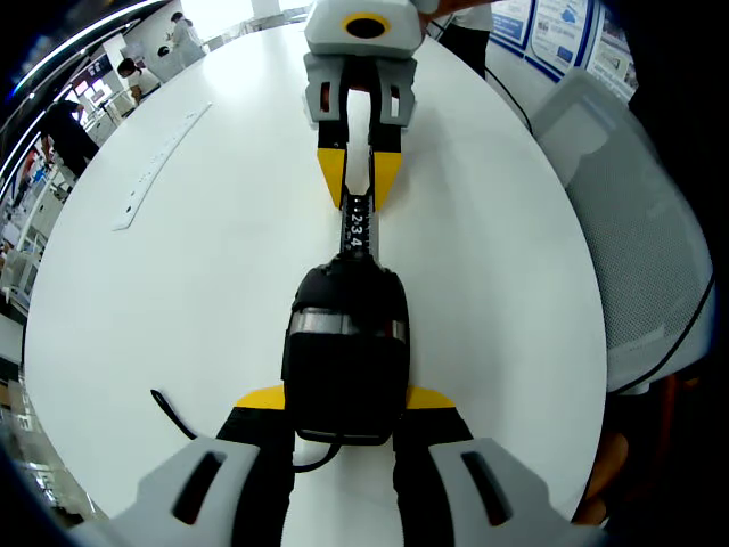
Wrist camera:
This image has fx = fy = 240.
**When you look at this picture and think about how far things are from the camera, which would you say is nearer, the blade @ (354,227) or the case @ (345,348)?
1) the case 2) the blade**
1

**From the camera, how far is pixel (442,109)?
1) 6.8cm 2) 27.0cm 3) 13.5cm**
2

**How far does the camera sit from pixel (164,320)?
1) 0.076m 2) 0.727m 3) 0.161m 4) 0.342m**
3

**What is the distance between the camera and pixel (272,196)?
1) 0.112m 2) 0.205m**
2

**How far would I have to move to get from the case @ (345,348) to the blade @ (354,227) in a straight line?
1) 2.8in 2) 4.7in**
2

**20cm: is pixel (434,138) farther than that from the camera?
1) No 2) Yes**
2

